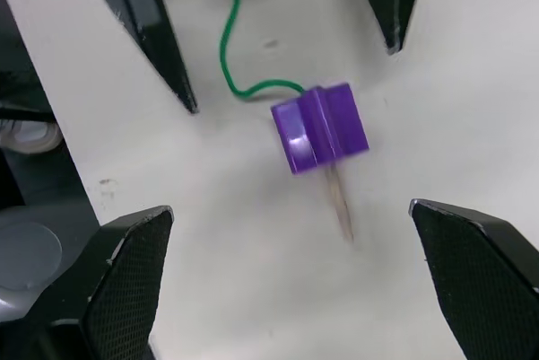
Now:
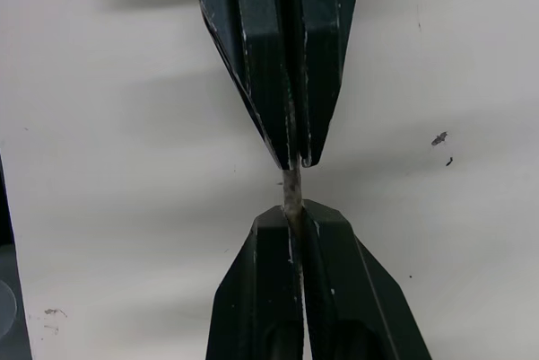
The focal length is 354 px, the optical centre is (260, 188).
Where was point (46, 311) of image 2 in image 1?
[100, 182]
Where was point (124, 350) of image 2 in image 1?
[168, 202]
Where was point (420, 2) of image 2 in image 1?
out of view
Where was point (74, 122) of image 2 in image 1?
[87, 30]
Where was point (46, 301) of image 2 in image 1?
[97, 177]
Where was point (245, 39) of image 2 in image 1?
moved
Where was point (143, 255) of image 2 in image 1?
[167, 125]
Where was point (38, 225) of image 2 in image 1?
[76, 119]
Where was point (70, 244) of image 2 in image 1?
[106, 128]
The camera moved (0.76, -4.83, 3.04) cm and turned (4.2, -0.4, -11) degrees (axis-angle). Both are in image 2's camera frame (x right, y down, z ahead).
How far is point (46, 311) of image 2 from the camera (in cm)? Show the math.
Match in image 1: (100, 182)
Lens distortion: small
With the camera's turn undone = (100, 182) rotated by (-4.2, 0.4, 11) degrees = (105, 178)
Parallax in y = 178 - 311 = -133 px
Pixels from centre = 178 - 188 = -10 px
Depth = (focal length * move down - pixels from centre * move ahead) / parallax = (354 * (-4.83) - (-10) * 3.04) / (-133) = (-1709.82 - (-30.4)) / (-133) = -1679.42 / (-133) = 12.6 cm
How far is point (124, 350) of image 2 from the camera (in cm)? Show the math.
Match in image 1: (168, 202)
Lens distortion: small
With the camera's turn undone = (168, 202) rotated by (-4.2, 0.4, 11) degrees = (167, 210)
Parallax in y = 210 - 350 = -140 px
Pixels from centre = 210 - 188 = 22 px
Depth = (focal length * move down - pixels from centre * move ahead) / parallax = (354 * (-4.83) - 22 * 3.04) / (-140) = (-1709.82 - 66.88) / (-140) = -1776.7 / (-140) = 12.7 cm
